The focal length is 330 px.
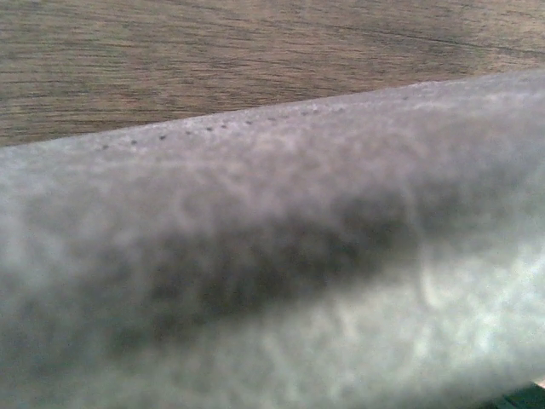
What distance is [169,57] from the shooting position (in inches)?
3.49

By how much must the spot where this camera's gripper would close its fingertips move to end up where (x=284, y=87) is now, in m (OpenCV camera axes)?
(0.002, -0.070, 0.003)

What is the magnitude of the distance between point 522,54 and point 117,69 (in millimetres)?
134

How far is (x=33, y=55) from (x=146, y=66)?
0.085 ft

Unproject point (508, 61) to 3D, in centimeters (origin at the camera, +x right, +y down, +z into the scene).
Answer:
(8.2, -5.1, 11.7)

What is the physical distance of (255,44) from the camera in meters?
0.094

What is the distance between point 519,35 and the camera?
11.6 cm

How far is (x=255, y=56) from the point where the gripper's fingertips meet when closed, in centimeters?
7.8

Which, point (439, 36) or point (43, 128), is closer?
point (43, 128)

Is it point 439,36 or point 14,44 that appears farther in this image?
point 439,36

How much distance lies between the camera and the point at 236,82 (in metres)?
0.094

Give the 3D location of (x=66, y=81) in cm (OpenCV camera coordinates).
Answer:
(-5.3, -3.2, 8.4)

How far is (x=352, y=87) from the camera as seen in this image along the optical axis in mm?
103

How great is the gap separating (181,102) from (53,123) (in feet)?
0.107

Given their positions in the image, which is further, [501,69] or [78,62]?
[501,69]

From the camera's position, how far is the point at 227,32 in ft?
0.300

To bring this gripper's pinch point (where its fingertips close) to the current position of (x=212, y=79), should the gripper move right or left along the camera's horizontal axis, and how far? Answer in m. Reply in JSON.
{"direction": "left", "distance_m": 0.018}

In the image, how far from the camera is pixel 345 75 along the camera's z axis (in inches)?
4.02

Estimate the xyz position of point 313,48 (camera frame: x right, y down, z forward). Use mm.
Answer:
(11, -47, 98)

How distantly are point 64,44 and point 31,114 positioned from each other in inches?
0.76

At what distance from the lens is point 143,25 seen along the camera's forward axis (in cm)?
8.6

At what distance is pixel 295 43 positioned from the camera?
97mm

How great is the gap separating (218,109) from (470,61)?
0.287 feet
